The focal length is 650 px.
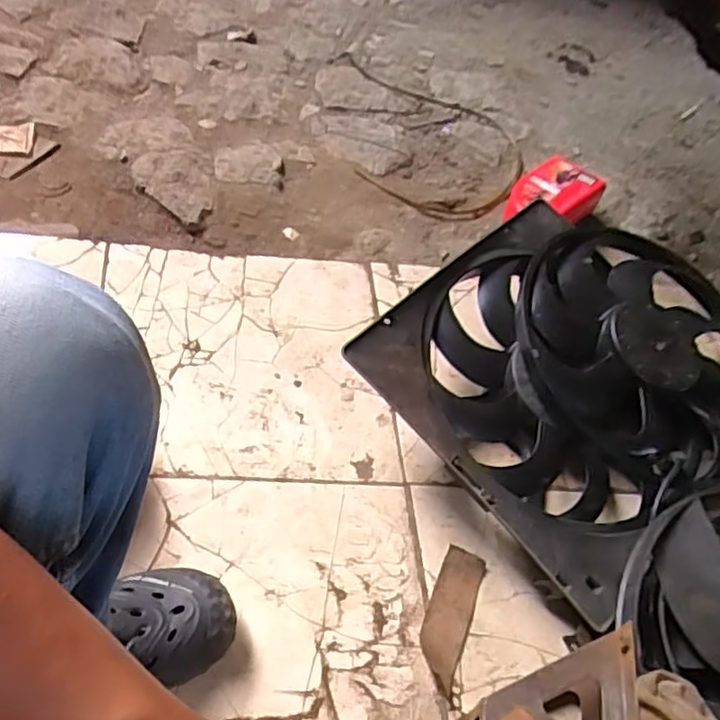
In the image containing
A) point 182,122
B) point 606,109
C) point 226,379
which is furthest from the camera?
point 606,109

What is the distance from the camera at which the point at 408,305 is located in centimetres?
80.2

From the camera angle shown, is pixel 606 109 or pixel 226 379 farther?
pixel 606 109

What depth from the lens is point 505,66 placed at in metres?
1.344

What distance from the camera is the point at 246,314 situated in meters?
0.926

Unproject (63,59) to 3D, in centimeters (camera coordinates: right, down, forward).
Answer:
(-51.4, -51.1, 113.1)

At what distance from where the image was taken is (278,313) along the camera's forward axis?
93.8 centimetres

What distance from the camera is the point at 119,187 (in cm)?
100.4

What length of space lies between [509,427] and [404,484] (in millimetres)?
150

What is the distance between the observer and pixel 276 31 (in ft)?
4.432

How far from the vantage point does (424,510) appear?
0.789 metres

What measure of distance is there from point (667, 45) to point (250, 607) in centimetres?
137.5

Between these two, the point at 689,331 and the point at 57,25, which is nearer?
the point at 689,331

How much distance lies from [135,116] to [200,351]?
48.3 centimetres

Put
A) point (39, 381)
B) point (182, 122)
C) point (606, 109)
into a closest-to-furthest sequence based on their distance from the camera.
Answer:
point (39, 381) → point (182, 122) → point (606, 109)

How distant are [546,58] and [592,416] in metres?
0.861

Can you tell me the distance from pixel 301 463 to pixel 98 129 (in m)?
0.654

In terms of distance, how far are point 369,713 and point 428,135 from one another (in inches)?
38.93

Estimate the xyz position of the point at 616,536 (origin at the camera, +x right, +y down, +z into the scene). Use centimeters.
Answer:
(29.0, 20.7, 77.3)

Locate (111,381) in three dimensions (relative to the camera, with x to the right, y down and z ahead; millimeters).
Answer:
(-118, 10, 297)

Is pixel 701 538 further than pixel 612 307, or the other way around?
pixel 612 307

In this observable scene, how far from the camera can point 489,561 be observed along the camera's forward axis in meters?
0.760

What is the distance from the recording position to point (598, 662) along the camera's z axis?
0.629 m
